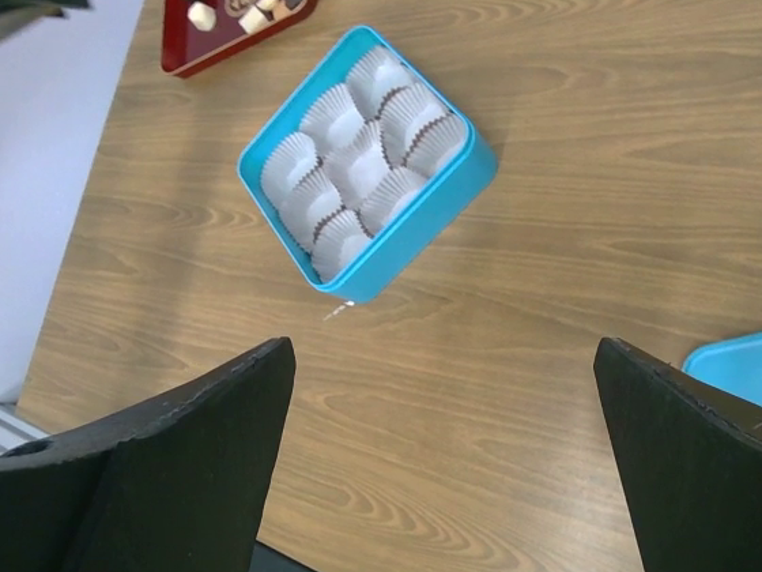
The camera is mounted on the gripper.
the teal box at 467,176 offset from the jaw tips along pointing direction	27.3 cm.
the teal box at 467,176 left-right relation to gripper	Right.
